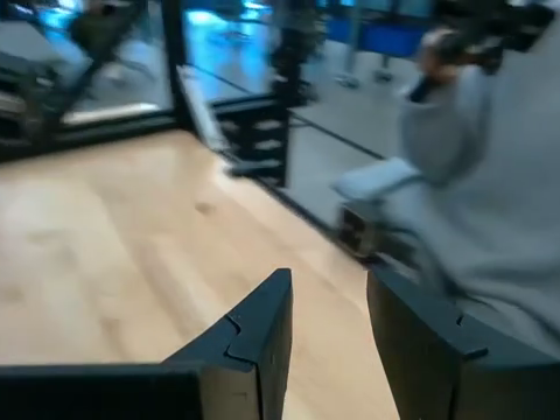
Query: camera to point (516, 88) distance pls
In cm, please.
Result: ~56 cm
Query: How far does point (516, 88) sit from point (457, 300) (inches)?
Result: ~14 in
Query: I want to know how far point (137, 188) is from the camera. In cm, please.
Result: ~50 cm
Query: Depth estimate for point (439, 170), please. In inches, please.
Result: ~27 in
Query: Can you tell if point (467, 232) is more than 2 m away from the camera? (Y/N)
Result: N
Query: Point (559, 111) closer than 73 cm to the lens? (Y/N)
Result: Y
